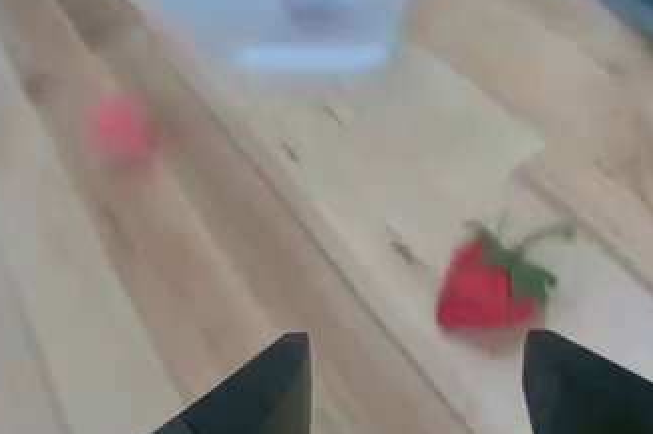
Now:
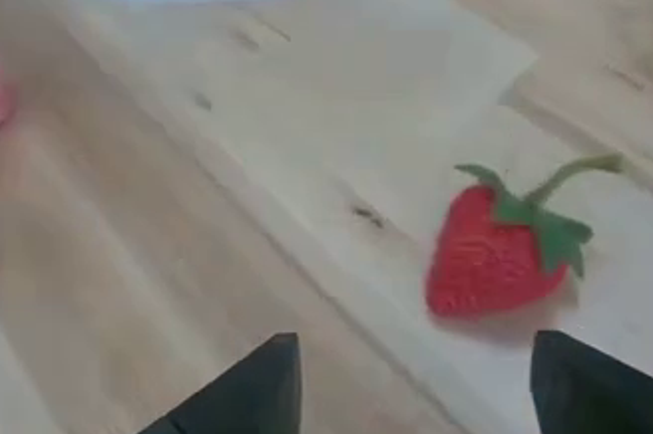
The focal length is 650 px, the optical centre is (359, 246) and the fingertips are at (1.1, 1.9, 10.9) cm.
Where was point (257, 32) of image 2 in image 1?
[338, 107]
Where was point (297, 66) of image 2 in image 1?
[365, 135]
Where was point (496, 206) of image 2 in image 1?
[485, 253]
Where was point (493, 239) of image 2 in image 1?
[482, 277]
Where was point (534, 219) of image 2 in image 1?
[512, 266]
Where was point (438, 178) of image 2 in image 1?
[455, 228]
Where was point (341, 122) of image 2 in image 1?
[392, 181]
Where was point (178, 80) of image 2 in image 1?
[275, 137]
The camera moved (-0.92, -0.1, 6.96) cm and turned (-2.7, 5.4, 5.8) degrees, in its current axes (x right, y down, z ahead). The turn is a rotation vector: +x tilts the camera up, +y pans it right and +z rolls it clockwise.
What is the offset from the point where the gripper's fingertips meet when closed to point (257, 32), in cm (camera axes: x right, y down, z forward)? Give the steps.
Match in image 1: (338, 107)
Lens distortion: small
Without the rotation = (338, 107) rotated by (2.7, -5.4, -5.8) degrees = (260, 79)
Disparity in y = 79 - 32 = 47 px
Pixels from centre = 79 - 246 = -167 px
Depth = (focal length * move down - pixels from centre * move ahead) / disparity = (650 * (-0.1) - (-167) * 6.96) / 47 = (-65 - (-1162.32)) / 47 = 1097.32 / 47 = 23.3 cm
Right of the camera = (x - centre x) * depth / focal length = (257 - 359) * 23.3 / 650 = -3.7 cm
Down from the camera = (y - centre y) * depth / focal length = (32 - 246) * 23.3 / 650 = -7.7 cm
From the fingertips = (right, down, depth) - fingertips = (-3.7, -7.7, 23.3) - (1.1, 1.9, 10.9) = (-4.8, -9.6, 12.4) cm
Between the fingers? no
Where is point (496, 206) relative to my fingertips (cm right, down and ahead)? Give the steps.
Match in image 1: (485, 253)
Lens distortion: small
Without the rotation = (485, 253) rotated by (2.7, -5.4, -5.8) degrees = (421, 213)
Disparity in x = 421 - 496 = -75 px
Pixels from centre = 421 - 359 = 62 px
Depth = (focal length * move right - pixels from centre * move ahead) / disparity = (650 * (-0.92) - 62 * 6.96) / (-75) = (-598 - 431.52) / (-75) = -1029.52 / (-75) = 13.7 cm
Right of the camera = (x - centre x) * depth / focal length = (496 - 359) * 13.7 / 650 = 2.9 cm
Down from the camera = (y - centre y) * depth / focal length = (206 - 246) * 13.7 / 650 = -0.8 cm
From the fingertips = (right, down, depth) - fingertips = (2.9, -0.8, 13.7) - (1.1, 1.9, 10.9) = (1.8, -2.7, 2.8) cm
Between the fingers? no
